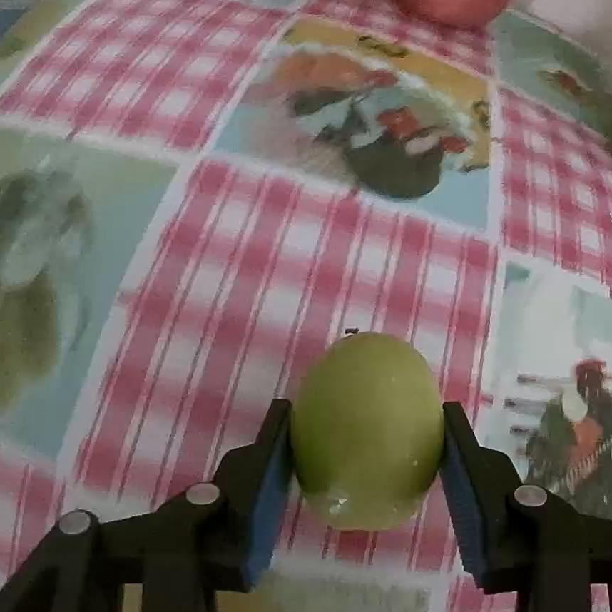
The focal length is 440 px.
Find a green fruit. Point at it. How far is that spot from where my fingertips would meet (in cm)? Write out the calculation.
Where the fingertips would meet: at (359, 410), depth ≈ 13.1 cm
Green fruit: at (366, 420), depth ≈ 8.9 cm
Ahead = object depth - fingertip depth = 8.9 - 13.1 = -4.2 cm
Right of the fingertips ≈ 0.2 cm
Down from the fingertips ≈ -0.9 cm
Total distance = √(ahead² + right² + down²) = √((-4.2)² + 0.2² + (-0.9)²) = 4.3 cm
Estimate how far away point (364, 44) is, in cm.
21.2
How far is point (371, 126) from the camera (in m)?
0.184
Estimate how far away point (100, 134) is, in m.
0.152
